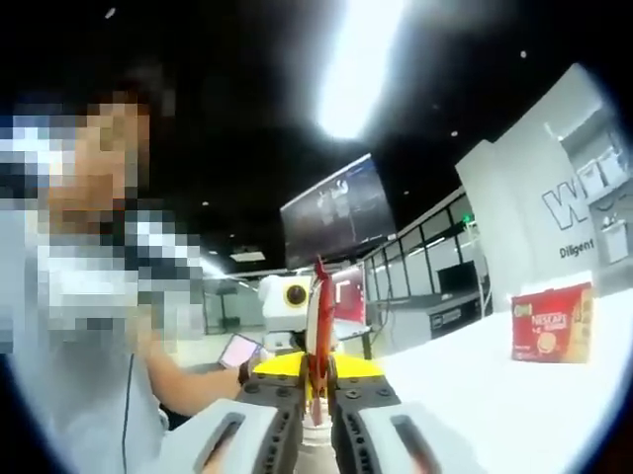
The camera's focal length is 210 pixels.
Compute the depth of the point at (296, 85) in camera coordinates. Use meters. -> roughly 1.316 m
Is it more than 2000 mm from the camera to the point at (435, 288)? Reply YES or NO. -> YES
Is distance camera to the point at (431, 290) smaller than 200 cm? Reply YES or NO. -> NO
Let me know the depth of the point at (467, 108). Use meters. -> roughly 1.360 m
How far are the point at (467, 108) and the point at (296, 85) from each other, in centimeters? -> roughly 176.8 cm
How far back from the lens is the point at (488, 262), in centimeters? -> roughly 198.9 cm
